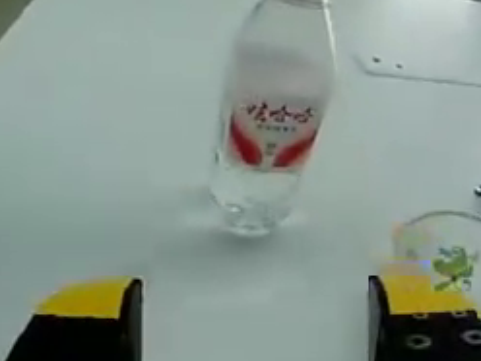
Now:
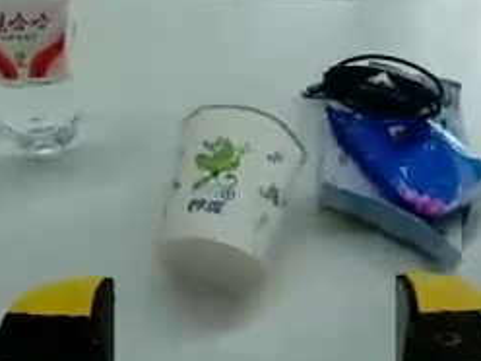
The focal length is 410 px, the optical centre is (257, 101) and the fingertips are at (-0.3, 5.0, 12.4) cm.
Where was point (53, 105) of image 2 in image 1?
[278, 191]
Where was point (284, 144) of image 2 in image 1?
out of view
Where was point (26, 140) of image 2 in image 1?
[231, 216]
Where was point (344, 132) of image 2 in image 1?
out of view
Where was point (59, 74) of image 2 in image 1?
[299, 165]
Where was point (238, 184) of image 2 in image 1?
[472, 289]
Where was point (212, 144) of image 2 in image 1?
[448, 252]
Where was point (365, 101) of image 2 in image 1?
out of view
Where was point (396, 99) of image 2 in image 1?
out of view
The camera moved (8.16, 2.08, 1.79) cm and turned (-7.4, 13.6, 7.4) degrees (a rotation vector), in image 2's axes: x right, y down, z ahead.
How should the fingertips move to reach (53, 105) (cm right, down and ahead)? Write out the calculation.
Match in image 1: (278, 191)
Lens distortion: too large to triangulate
Estimated depth: about 21.8 cm
Right of the camera: about -11.9 cm
Down from the camera: about 0.3 cm
From the fingertips = (right, down, depth) - fingertips = (-11.9, 0.3, 21.8) - (-0.3, 5.0, 12.4) = (-11.6, -4.7, 9.4) cm
Would closing now pinch that exact spot? no
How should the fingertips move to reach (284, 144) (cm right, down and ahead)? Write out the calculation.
Match in image 1: out of view, so can't triangulate
Estimated depth: about 21.4 cm
Right of the camera = (x - centre x) * depth / focal length = (284 - 257) * 21.4 / 410 = 1.4 cm
Down from the camera = (y - centre y) * depth / focal length = (144 - 101) * 21.4 / 410 = 2.2 cm
From the fingertips = (right, down, depth) - fingertips = (1.4, 2.2, 21.4) - (-0.3, 5.0, 12.4) = (1.7, -2.8, 9.0) cm
Would closing now pinch that exact spot? no
